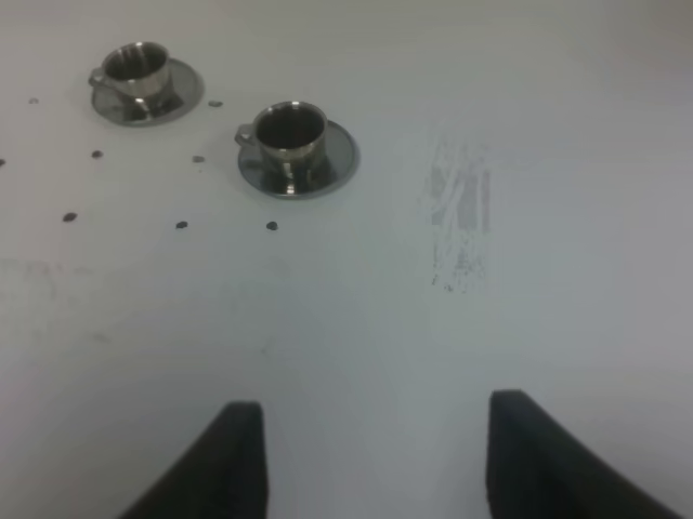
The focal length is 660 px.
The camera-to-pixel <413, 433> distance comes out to 0.38 meters.
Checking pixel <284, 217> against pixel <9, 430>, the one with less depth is pixel <9, 430>.
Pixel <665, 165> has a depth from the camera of 0.52 meters.
